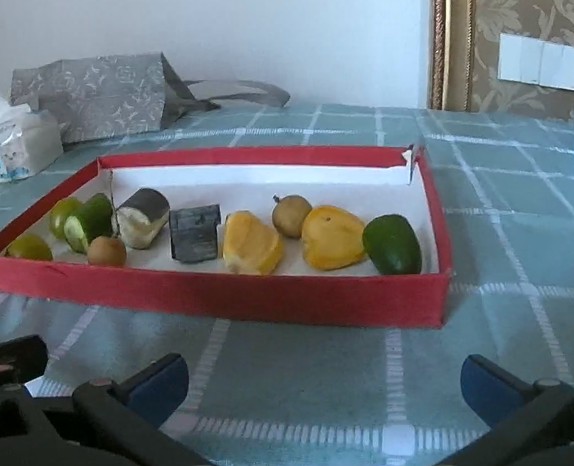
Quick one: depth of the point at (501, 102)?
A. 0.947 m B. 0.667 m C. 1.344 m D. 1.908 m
B.

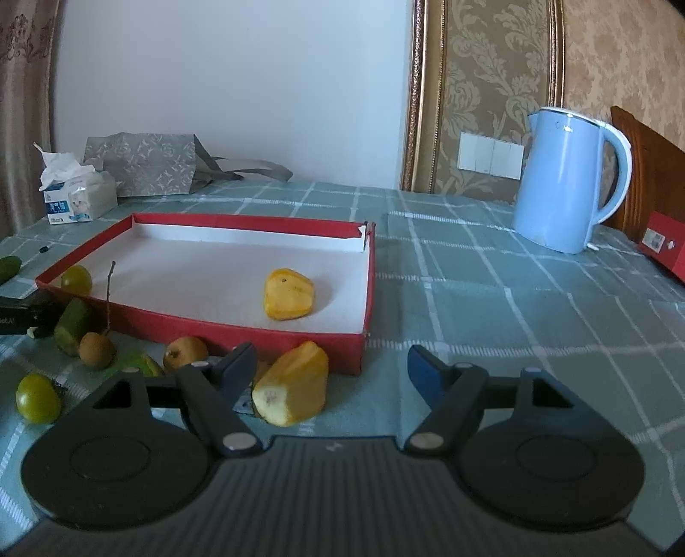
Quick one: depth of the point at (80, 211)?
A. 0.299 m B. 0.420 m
B.

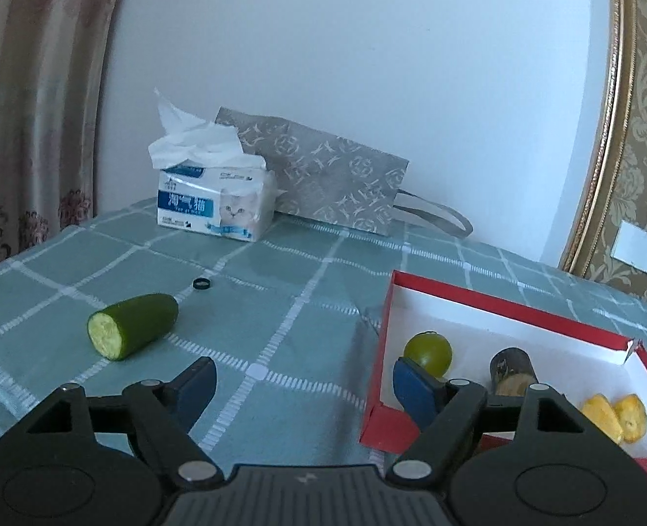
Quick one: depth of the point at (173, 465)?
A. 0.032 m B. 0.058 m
B.

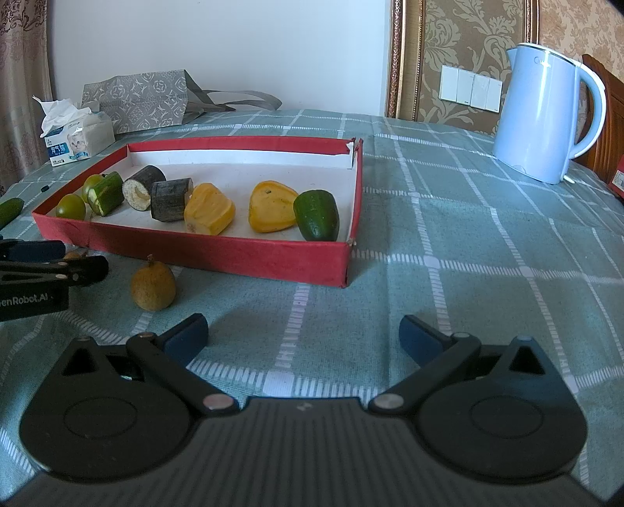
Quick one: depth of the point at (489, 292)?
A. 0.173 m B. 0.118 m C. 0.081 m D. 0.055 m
A.

